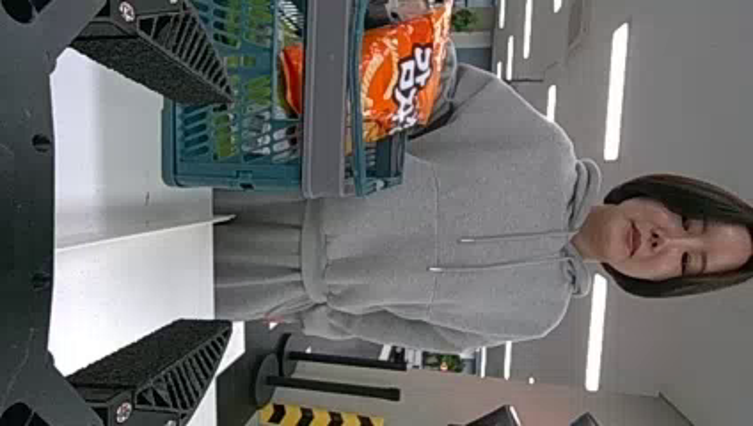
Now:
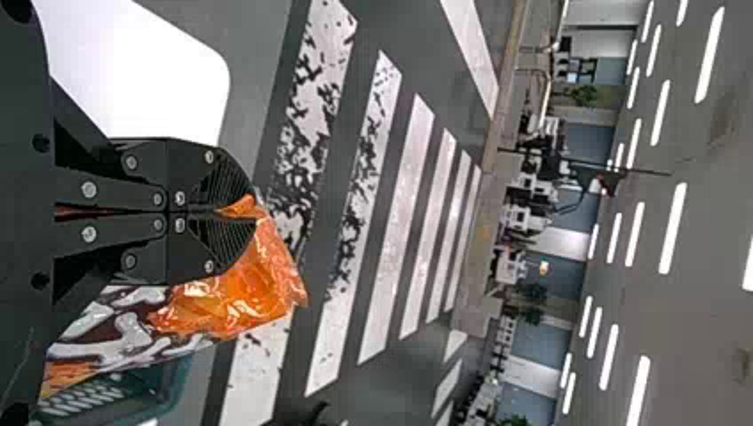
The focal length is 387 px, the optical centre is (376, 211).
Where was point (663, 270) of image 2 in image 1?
hidden
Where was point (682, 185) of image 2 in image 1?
[553, 87]
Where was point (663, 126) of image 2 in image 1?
[531, 39]
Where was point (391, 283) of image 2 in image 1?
hidden
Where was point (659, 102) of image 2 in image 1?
[525, 16]
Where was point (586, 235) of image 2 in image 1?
hidden
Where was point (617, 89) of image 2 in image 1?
[488, 11]
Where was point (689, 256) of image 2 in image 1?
hidden
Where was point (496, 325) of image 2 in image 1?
hidden
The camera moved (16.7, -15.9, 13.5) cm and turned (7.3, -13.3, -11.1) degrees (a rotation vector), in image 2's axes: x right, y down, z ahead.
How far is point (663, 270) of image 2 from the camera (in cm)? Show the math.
Same point in image 1: hidden, so can't triangulate
Estimated depth ≈ 519.2 cm
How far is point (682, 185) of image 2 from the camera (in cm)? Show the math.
Same point in image 1: (553, 87)
Lens distortion: small
With the camera's turn undone = (553, 87) rotated by (-7.3, 13.3, 11.1) degrees = (689, 174)
Shift in y = 174 − 185 = -11 px
Pixels from centre = 174 − 211 = -37 px
Depth = (focal length × move down − pixels from centre × move ahead) / shift = (387 × (-15.9) − (-37) × 13.5) / (-11) = (-6153.3 − (-499.5)) / (-11) = -5653.8 / (-11) = 514.0 cm
